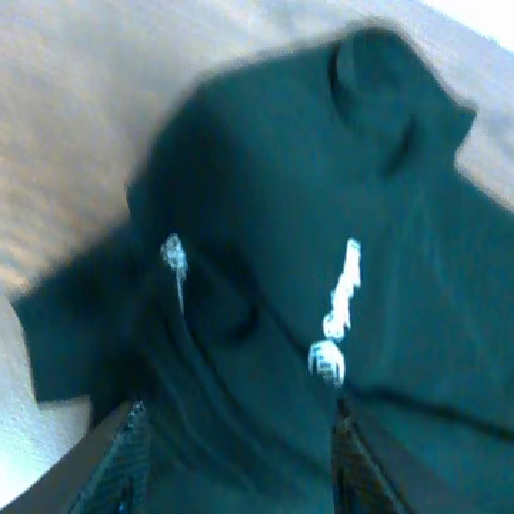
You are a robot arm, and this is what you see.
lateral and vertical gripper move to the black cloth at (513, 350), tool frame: 20 centimetres to the right; 13 centimetres down
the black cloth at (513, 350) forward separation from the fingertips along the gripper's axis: 19 centimetres
